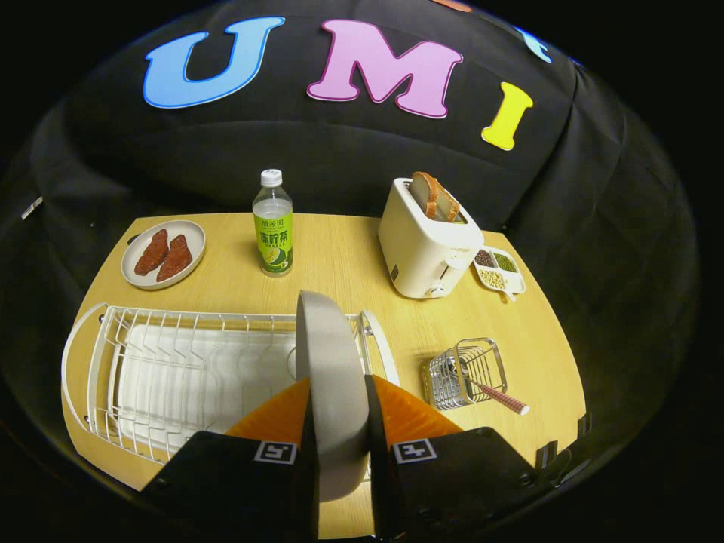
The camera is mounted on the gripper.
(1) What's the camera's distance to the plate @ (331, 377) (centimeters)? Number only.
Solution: 10.4
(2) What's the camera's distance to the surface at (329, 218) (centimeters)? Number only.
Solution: 59.7
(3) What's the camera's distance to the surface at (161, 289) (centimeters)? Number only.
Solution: 34.8
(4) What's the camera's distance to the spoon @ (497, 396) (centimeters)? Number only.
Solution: 21.2
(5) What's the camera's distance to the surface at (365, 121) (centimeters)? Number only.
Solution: 45.7
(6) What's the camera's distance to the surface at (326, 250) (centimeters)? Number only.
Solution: 50.5
